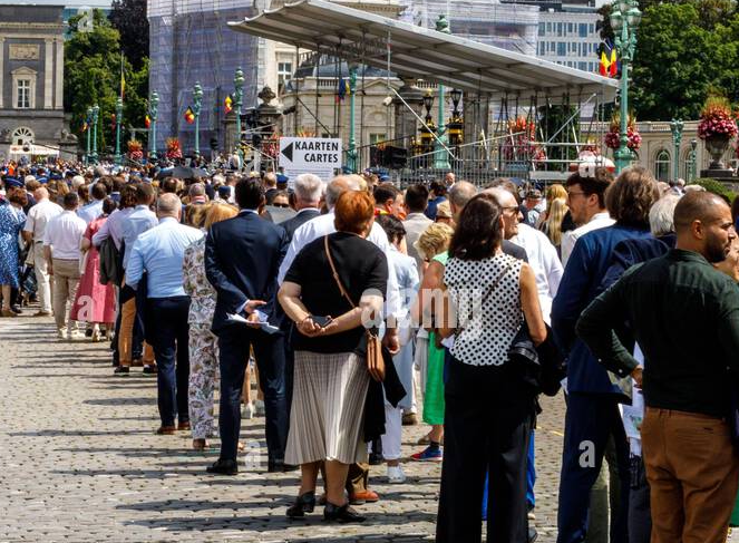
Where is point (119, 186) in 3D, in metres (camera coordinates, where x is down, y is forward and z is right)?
(-1.00, 25.01, -2.96)

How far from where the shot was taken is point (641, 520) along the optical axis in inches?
380

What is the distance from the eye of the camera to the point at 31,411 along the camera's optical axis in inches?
747

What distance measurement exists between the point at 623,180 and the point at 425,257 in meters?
3.77

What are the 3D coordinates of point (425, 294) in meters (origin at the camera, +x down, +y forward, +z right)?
(0.13, 11.72, 0.31)

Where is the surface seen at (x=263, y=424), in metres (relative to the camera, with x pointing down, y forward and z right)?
(1.36, 18.57, -0.94)

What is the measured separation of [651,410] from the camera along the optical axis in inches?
343

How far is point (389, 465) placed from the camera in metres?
14.8

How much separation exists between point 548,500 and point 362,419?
1823 mm

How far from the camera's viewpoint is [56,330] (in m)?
28.4

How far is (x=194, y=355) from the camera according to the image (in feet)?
53.4

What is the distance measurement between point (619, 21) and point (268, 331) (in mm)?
30032

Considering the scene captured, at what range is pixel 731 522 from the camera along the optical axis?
886 cm

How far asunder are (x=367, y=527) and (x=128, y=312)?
1064cm

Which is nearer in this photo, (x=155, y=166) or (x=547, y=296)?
(x=547, y=296)

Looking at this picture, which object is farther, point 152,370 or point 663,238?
point 152,370

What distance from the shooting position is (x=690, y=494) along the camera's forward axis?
8.57 meters

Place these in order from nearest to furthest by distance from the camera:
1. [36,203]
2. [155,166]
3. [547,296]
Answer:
[547,296] → [36,203] → [155,166]

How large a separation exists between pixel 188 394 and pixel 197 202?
3.01 m

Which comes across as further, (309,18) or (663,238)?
(309,18)

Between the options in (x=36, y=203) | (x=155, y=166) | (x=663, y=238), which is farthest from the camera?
(x=155, y=166)

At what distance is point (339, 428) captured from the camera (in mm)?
12534

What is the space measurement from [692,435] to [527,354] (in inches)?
101
